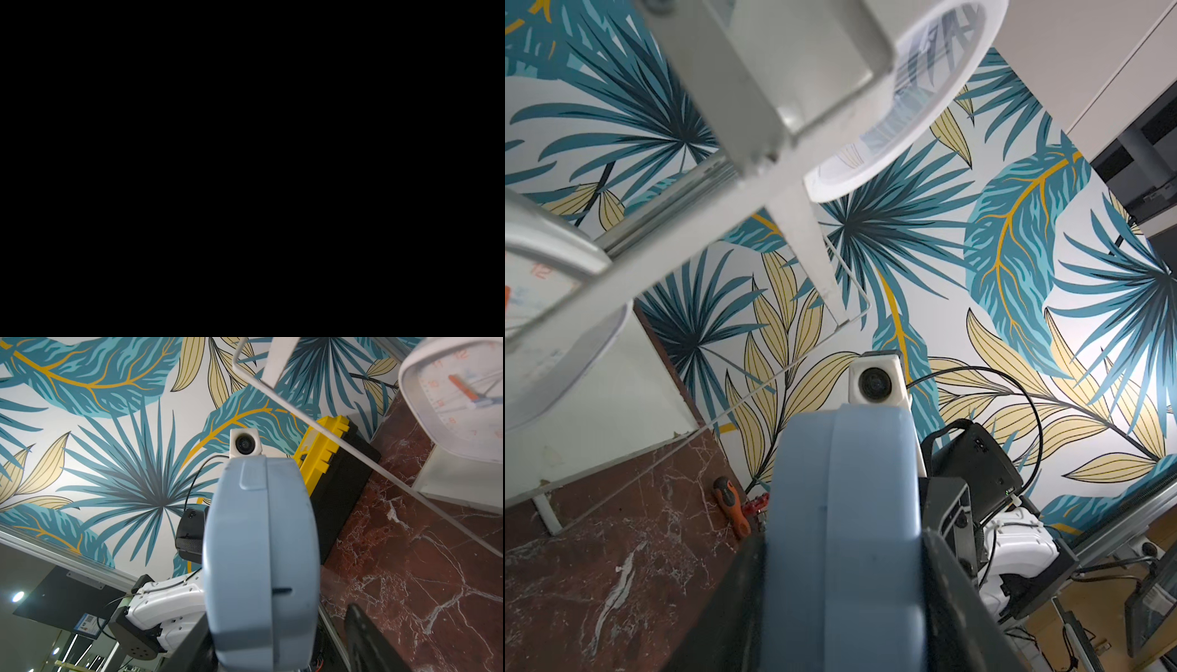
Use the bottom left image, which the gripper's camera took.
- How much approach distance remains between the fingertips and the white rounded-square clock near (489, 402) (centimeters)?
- Roughly 7.4 cm.
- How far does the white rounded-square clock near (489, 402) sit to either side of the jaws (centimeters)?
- Right 12.2 cm.
